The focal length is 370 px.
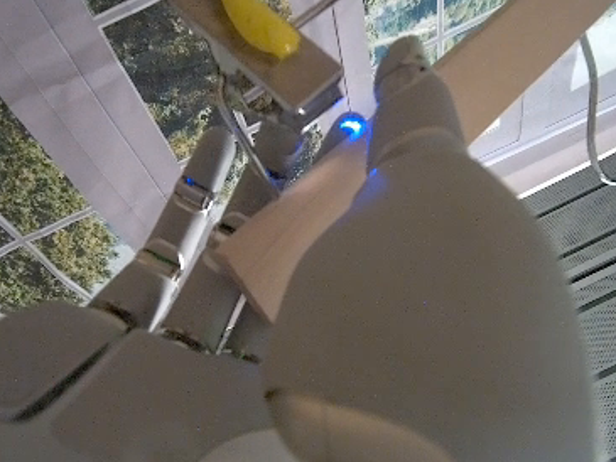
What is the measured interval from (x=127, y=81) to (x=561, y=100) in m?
0.786

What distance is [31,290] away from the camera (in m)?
0.643

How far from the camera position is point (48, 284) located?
647 mm

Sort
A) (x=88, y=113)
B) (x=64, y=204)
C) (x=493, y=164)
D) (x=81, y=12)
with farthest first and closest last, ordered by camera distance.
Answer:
(x=493, y=164)
(x=64, y=204)
(x=88, y=113)
(x=81, y=12)

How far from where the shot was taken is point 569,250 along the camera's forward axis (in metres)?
1.563

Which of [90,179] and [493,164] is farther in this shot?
[493,164]

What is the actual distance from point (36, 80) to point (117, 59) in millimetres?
103

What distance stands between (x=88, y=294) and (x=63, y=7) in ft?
1.474

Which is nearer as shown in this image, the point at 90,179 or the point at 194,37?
the point at 194,37

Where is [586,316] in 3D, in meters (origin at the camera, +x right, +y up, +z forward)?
(0.990, -0.288, 1.375)

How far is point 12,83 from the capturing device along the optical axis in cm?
46.9

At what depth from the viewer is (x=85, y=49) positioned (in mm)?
476

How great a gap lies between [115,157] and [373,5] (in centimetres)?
42.8

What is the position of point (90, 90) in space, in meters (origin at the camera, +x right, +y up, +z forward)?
(-0.291, 0.171, 0.501)

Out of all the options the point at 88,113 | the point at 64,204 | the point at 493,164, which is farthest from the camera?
the point at 493,164

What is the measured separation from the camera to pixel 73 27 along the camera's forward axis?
0.460 m

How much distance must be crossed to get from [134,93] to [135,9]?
95 mm

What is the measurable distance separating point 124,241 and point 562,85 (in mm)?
859

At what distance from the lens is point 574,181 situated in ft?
5.777

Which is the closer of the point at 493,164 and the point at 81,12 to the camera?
the point at 81,12

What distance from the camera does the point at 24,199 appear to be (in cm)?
55.2

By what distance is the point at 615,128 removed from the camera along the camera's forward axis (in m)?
0.895

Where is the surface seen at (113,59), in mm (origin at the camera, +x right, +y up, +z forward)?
(-252, 202, 492)
